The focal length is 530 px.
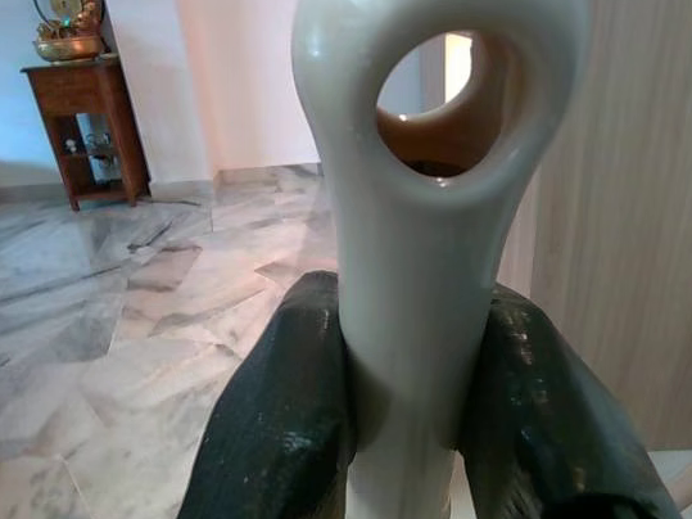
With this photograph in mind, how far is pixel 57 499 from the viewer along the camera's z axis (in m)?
1.043

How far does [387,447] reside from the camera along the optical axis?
7.9 centimetres

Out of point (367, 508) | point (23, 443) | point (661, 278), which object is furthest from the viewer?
point (23, 443)

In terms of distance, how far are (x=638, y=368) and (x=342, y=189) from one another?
1001mm

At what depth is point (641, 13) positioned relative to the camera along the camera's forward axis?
656mm

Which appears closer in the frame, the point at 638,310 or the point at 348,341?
the point at 348,341

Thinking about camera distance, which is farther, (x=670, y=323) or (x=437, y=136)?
(x=670, y=323)

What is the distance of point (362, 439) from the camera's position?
8.0 cm

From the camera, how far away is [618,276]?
2.723ft

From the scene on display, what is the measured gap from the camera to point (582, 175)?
2.516 feet

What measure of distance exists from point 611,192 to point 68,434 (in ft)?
4.004

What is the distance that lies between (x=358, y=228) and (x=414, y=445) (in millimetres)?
37

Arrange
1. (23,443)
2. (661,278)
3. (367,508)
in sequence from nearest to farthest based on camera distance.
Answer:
(367,508) < (661,278) < (23,443)

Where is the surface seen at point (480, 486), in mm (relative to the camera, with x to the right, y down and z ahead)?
(18, 30, 70)

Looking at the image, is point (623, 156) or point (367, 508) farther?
point (623, 156)

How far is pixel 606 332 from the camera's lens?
0.872 metres

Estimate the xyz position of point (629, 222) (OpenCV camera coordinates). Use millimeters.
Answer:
(438, -56, 793)

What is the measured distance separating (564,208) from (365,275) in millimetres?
802

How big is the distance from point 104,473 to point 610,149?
3.665 feet

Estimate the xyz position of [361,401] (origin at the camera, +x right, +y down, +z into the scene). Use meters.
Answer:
(0.002, 0.020, 0.074)

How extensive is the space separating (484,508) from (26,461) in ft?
4.428

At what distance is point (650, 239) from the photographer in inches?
31.58

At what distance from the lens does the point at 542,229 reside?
0.807 m
